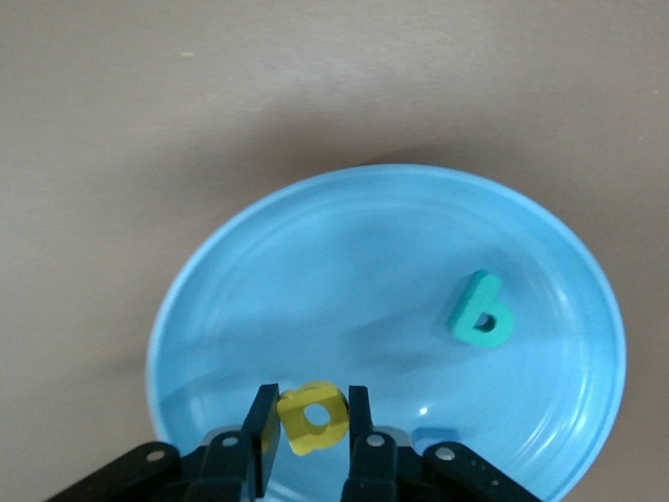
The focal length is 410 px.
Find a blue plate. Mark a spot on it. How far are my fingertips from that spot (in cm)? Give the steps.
Where the fingertips would meet: pixel (312, 408), depth ≈ 16.4 cm
Blue plate: pixel (345, 261), depth ≈ 17.2 cm
Ahead = object depth − fingertip depth = 17.2 − 16.4 = 0.8 cm
Right of the fingertips ≈ 1.4 cm
Down from the fingertips ≈ -6.0 cm
Straight-line distance = √(ahead² + right² + down²) = √(0.8² + 1.4² + (-6.0)²) = 6.2 cm
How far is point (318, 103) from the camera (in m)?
0.157
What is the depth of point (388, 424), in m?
0.196
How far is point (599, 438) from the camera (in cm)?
17.7
